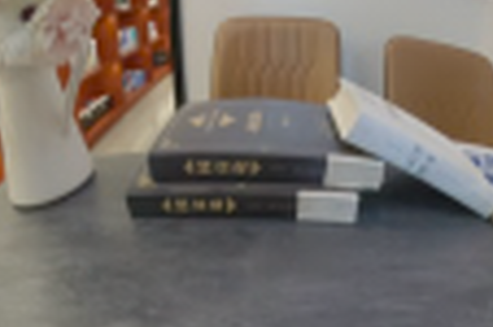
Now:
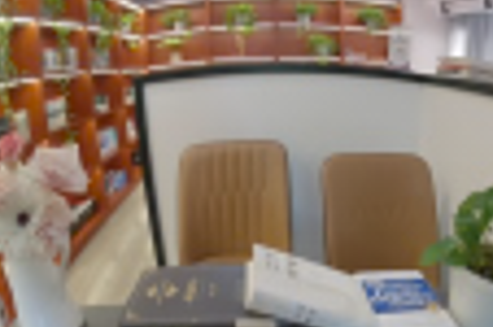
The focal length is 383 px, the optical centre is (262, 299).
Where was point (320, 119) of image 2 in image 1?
[377, 8]
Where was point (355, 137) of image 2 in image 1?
[413, 31]
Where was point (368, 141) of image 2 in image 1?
[427, 38]
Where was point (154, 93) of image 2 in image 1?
out of view
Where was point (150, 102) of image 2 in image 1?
out of view
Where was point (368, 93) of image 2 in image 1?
out of view
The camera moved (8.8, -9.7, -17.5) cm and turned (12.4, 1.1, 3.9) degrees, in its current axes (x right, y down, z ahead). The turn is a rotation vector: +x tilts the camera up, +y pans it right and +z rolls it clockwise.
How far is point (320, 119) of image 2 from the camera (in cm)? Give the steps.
Same point in image 1: (377, 8)
Lens distortion: too large to triangulate
Depth ≈ 135.6 cm
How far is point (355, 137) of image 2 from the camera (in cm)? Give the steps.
Same point in image 1: (413, 31)
Lens distortion: too large to triangulate
Depth ≈ 138.9 cm
